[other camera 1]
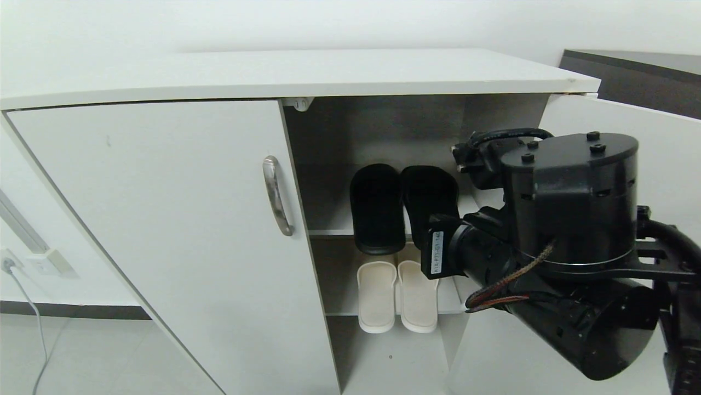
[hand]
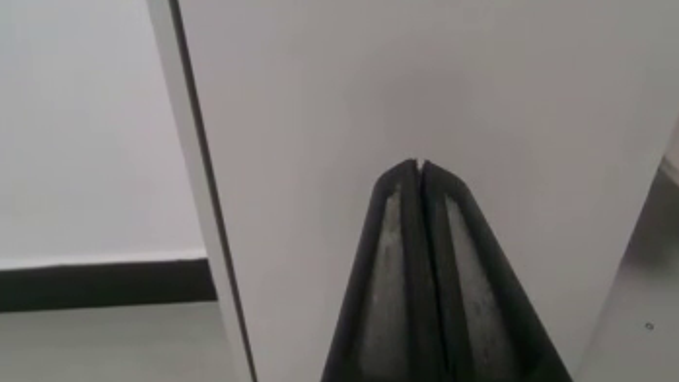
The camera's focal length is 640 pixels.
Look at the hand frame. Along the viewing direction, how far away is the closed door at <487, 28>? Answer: 26.9 centimetres.
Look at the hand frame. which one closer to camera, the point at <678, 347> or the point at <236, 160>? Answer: The point at <236, 160>.
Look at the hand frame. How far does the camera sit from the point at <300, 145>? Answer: 29.9 centimetres.
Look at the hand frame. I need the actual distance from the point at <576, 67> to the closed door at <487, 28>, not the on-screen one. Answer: 4.9 centimetres.
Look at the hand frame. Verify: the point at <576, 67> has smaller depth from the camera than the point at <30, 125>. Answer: Yep.
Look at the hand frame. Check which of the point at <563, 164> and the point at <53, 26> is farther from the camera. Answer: The point at <53, 26>.
